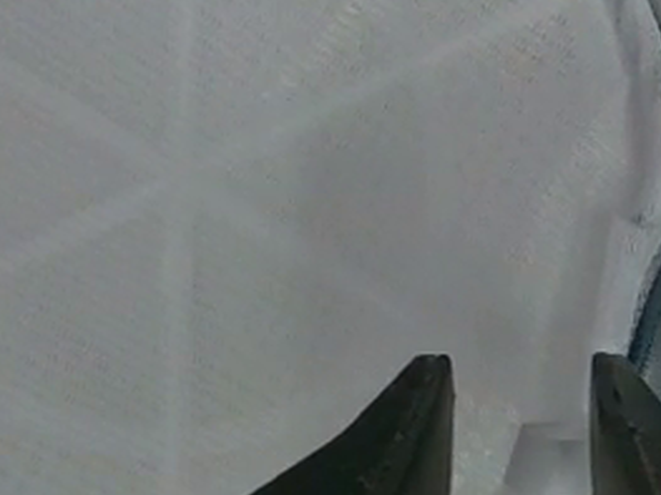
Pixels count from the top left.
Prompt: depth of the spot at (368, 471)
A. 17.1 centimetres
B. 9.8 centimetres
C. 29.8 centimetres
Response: B.

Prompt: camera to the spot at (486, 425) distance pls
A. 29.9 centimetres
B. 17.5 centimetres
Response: B.

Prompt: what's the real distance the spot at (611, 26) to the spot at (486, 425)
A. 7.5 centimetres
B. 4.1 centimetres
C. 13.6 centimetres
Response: A.

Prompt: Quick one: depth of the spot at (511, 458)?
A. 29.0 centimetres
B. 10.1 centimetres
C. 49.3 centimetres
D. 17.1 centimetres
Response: D.

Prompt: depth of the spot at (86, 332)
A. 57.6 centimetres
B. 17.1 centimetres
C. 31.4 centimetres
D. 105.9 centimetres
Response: B.

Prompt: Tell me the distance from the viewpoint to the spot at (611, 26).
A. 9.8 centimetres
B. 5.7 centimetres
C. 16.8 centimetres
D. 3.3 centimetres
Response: C.

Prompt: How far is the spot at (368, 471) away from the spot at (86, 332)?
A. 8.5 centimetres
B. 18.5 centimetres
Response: A.

